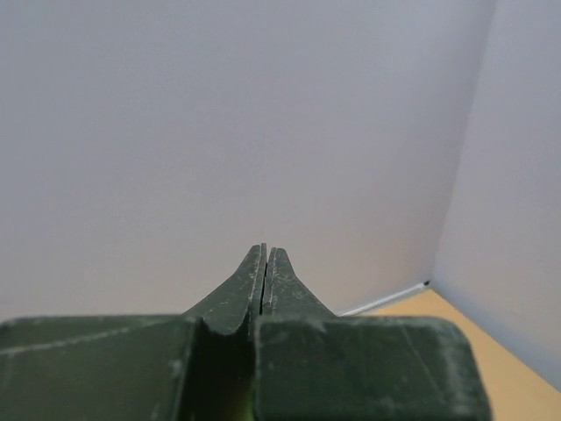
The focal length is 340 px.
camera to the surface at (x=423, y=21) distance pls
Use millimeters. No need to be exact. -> about 629mm
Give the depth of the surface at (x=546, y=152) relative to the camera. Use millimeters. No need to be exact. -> about 678mm
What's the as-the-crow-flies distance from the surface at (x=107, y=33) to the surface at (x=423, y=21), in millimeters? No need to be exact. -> about 538mm
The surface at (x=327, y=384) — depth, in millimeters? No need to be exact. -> about 31mm
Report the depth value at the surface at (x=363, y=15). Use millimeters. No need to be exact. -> about 575mm
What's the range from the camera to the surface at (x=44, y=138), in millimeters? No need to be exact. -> about 475mm
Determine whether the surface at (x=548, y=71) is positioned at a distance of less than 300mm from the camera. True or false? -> false
